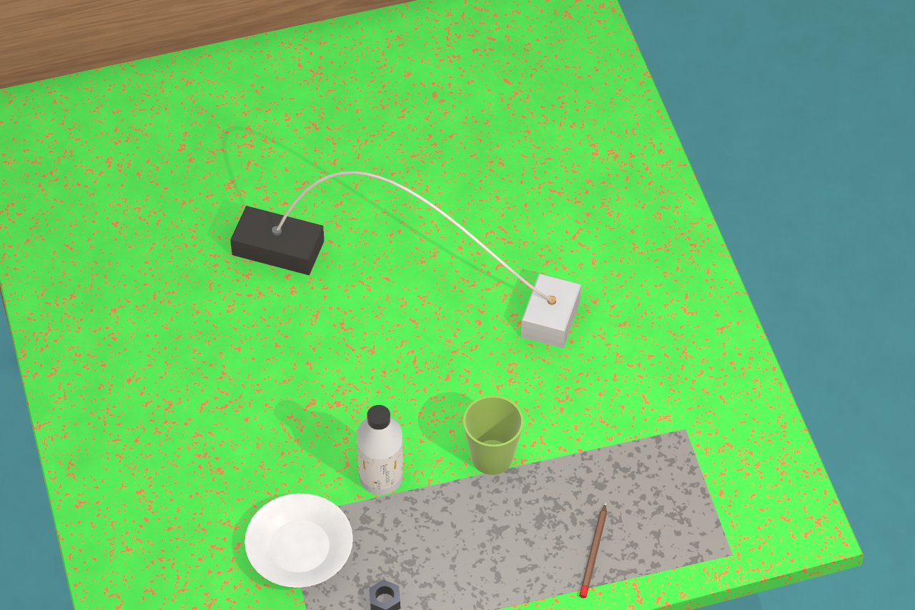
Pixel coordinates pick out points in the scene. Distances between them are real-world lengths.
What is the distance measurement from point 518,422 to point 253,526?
37.5 cm

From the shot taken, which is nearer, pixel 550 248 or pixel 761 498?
pixel 761 498

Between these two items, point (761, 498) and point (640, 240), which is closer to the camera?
point (761, 498)

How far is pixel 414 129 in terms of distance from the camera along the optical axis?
3609mm

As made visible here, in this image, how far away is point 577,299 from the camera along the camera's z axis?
11.125ft

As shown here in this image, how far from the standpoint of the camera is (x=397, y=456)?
3.19 m

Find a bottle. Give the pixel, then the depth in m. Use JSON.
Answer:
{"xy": [379, 451], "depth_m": 3.159}

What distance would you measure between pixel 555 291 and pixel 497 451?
0.29 m

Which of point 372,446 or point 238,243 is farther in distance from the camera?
point 238,243

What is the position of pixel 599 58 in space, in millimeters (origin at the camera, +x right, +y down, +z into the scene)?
(215, -373, 3690)

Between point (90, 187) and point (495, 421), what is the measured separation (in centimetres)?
72.5

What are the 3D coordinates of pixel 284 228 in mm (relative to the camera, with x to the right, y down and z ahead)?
(-246, -108, 3450)

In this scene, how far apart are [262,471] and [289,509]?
78 mm

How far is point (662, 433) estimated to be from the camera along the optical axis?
10.845 ft

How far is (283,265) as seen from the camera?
3.45 meters

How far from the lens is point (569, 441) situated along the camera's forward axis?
10.818ft

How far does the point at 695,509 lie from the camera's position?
323.6 centimetres

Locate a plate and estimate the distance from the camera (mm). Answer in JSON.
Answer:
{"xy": [299, 540], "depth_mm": 3201}

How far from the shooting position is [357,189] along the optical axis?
11.625 feet
